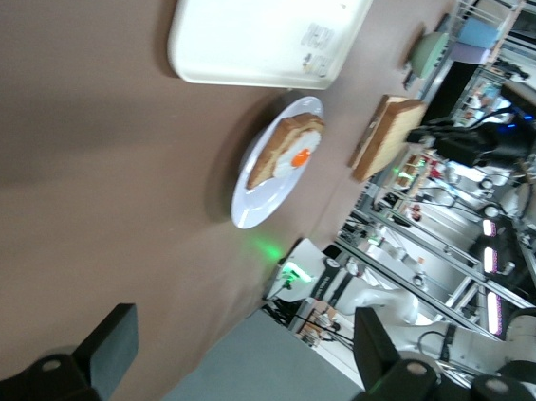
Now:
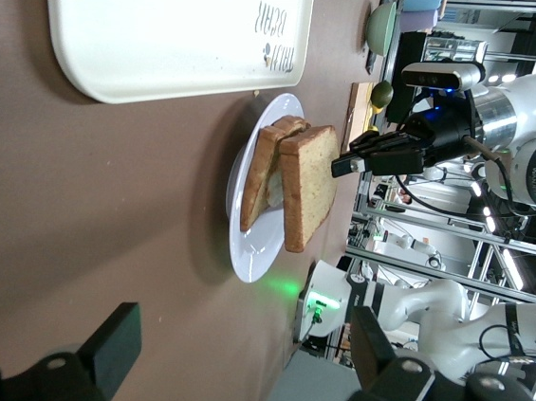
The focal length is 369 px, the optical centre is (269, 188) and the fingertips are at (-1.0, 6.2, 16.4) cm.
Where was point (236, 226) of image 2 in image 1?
[242, 184]
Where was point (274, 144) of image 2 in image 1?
[289, 133]
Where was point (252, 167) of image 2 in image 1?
[268, 144]
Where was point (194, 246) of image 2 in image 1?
[209, 187]
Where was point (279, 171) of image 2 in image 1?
[287, 153]
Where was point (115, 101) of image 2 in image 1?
[190, 81]
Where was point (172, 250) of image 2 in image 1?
[193, 185]
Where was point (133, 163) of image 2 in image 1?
[187, 120]
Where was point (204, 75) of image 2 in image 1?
[252, 72]
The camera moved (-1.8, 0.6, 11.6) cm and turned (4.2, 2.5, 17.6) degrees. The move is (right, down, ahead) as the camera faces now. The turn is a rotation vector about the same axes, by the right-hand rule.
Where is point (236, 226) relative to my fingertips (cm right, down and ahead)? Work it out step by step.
In image 1: (242, 184)
Lens distortion: small
With the camera's turn undone = (242, 184) rotated by (-4.2, -2.5, -17.6) degrees = (230, 222)
Parallax in x = 230 − 236 = -6 px, too small to triangulate
Depth ≈ 34.7 cm
Right of the camera = (x − centre x) × depth ÷ focal length = (236 − 269) × 34.7 ÷ 369 = -3.1 cm
Down from the camera = (y − centre y) × depth ÷ focal length = (226 − 188) × 34.7 ÷ 369 = 3.6 cm
From the fingertips = (right, down, depth) − fingertips = (-3.1, 3.6, 34.7) − (-1.0, 6.2, 16.4) = (-2.1, -2.6, 18.3) cm
Between the fingers? no
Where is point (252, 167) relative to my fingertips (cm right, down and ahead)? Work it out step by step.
In image 1: (268, 144)
Lens distortion: small
With the camera's turn undone = (268, 144) rotated by (-4.2, -2.5, -17.6) degrees = (243, 176)
Parallax in x = 243 − 252 = -9 px, too small to triangulate
Depth ≈ 36.0 cm
Right of the camera = (x − centre x) × depth ÷ focal length = (252 − 269) × 36.0 ÷ 369 = -1.7 cm
Down from the camera = (y − centre y) × depth ÷ focal length = (167 − 188) × 36.0 ÷ 369 = -2.0 cm
From the fingertips = (right, down, depth) − fingertips = (-1.7, -2.0, 36.0) − (-1.0, 6.2, 16.4) = (-0.7, -8.2, 19.6) cm
Between the fingers? no
